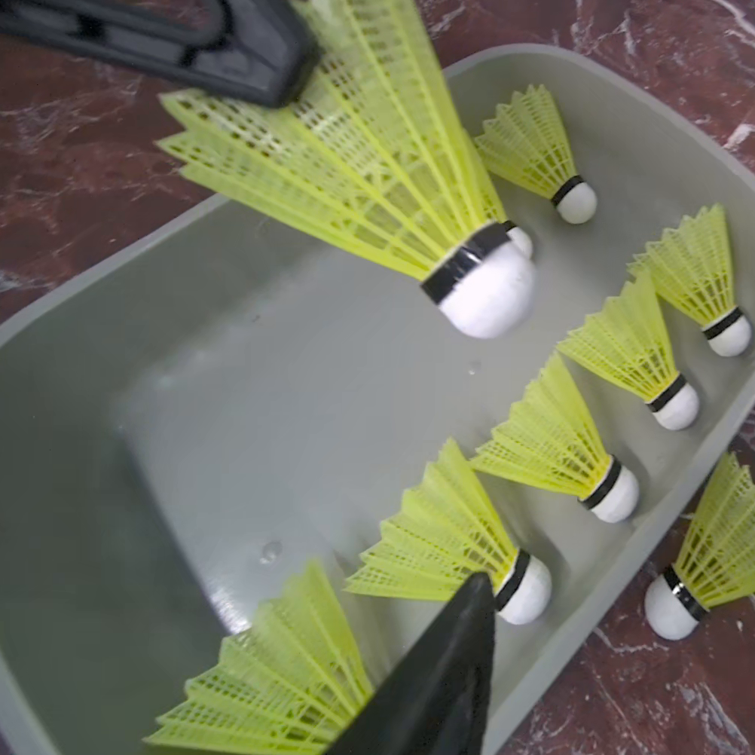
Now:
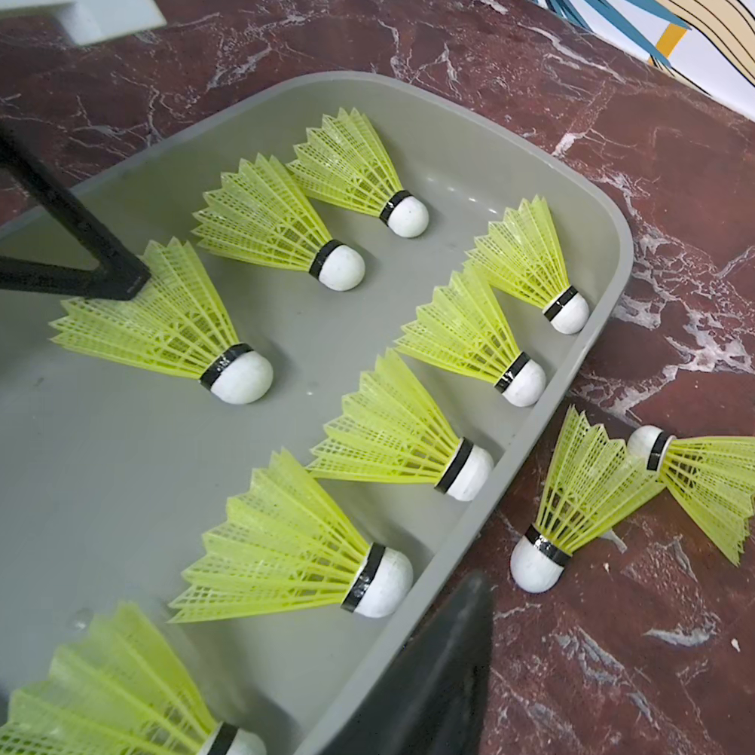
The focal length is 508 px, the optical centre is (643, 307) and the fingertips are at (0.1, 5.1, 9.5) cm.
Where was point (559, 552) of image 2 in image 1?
[697, 605]
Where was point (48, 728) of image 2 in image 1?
[247, 676]
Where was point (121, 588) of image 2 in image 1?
[305, 530]
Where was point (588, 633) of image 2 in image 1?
[714, 693]
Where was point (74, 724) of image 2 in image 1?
[266, 676]
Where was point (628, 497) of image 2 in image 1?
out of view
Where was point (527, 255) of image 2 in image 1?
[698, 269]
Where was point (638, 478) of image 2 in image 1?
out of view
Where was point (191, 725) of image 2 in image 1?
[351, 688]
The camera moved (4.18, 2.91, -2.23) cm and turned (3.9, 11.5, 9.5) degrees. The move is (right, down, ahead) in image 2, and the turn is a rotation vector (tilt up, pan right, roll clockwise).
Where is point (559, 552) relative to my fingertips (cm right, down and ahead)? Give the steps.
Same point in image 1: (697, 605)
Lens distortion: small
Corrected for the turn = (697, 605) rotated by (-3.9, -11.5, -9.5) degrees = (648, 645)
Parallax in y = 645 - 552 = 93 px
Pixels from centre = 645 - 307 = 338 px
Depth = (focal length * move down - pixels from centre * move ahead) / parallax = (508 * 2.91 - 338 * (-2.23)) / 93 = (1478.28 - (-753.74)) / 93 = 2232.02 / 93 = 24.0 cm
Right of the camera: about -3.9 cm
Down from the camera: about 10.8 cm
Offset = (right, down, depth) - fingertips = (-3.9, 10.8, 24.0) - (0.1, 5.1, 9.5) = (-4.0, 5.7, 14.5) cm
Would the fingertips close on that exact spot? no
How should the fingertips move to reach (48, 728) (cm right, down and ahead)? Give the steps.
Same point in image 1: (247, 676)
Lens distortion: small
Corrected for the turn = (247, 676) rotated by (-3.9, -11.5, -9.5) degrees = (109, 905)
Parallax in y = 905 - 728 = 177 px
Pixels from centre = 905 - 307 = 598 px
Depth = (focal length * move down - pixels from centre * move ahead) / parallax = (508 * 2.91 - 598 * (-2.23)) / 177 = (1478.28 - (-1333.54)) / 177 = 2811.82 / 177 = 15.9 cm
Right of the camera: about -18.6 cm
Down from the camera: about 12.3 cm
Offset = (right, down, depth) - fingertips = (-18.6, 12.3, 15.9) - (0.1, 5.1, 9.5) = (-18.7, 7.2, 6.4) cm
Would the fingertips close on that exact spot? no
